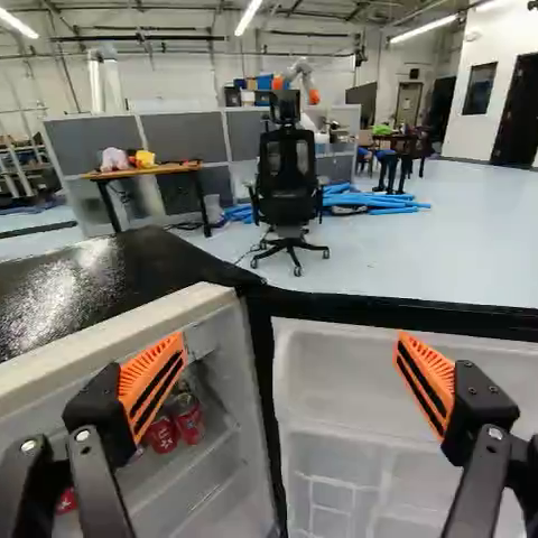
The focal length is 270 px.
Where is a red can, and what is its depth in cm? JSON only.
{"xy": [187, 408], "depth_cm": 53.6}
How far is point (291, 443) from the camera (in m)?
0.379
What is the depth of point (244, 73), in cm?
636.4
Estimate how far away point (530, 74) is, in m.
4.678
